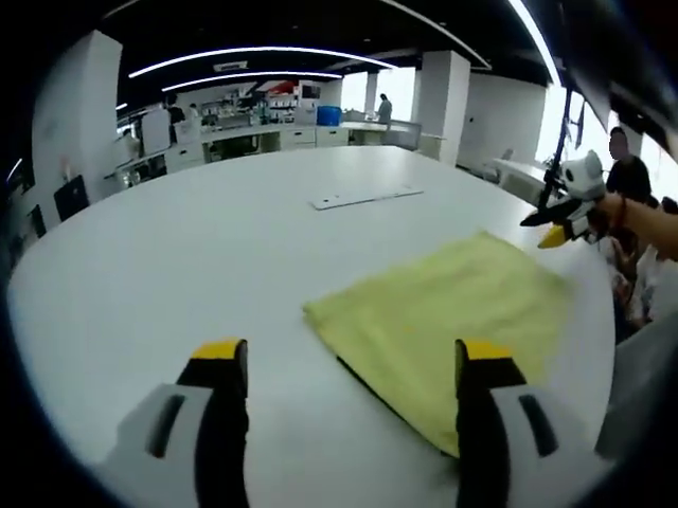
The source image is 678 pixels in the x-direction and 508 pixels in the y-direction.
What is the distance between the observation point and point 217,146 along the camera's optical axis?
2540 millimetres

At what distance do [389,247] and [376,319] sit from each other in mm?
135

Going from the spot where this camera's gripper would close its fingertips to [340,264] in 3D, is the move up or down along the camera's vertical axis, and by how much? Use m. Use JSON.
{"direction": "up", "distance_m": 0.033}

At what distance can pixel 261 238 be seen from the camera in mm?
317

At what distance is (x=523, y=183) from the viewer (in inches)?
67.56

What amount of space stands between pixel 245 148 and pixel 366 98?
4.309 m

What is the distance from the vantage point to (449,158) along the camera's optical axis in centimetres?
392.3

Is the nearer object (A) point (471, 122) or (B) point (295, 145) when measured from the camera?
(B) point (295, 145)

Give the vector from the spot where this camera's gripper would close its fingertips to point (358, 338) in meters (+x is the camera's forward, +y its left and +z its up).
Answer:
(0.064, -0.011, -0.027)

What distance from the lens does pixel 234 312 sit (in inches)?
7.96

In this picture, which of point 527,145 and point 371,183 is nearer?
point 371,183

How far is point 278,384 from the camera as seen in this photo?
0.148 meters

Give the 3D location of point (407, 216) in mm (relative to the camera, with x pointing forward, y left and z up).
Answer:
(407, -109, 64)

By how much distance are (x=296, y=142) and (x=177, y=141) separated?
4.071ft

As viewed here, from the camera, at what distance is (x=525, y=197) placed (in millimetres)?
1752

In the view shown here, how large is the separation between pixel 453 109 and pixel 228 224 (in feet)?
15.006

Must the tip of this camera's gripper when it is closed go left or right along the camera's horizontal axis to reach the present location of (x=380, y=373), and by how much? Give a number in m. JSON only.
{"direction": "right", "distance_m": 0.028}

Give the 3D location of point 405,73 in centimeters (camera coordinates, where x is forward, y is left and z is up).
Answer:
(412.6, -139.1, 437.2)

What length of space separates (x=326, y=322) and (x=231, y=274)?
0.450ft

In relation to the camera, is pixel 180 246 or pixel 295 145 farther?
pixel 295 145

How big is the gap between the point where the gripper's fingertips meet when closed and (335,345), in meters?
0.067

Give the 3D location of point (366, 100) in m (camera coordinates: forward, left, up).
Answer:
(5.324, -0.487, 4.278)

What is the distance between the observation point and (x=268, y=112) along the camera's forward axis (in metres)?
4.584

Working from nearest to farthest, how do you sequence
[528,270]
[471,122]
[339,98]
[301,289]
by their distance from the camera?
[301,289] → [528,270] → [471,122] → [339,98]

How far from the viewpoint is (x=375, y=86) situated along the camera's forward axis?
4.976 metres

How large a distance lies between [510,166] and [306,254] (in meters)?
2.335

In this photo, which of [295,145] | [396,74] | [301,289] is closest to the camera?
[301,289]
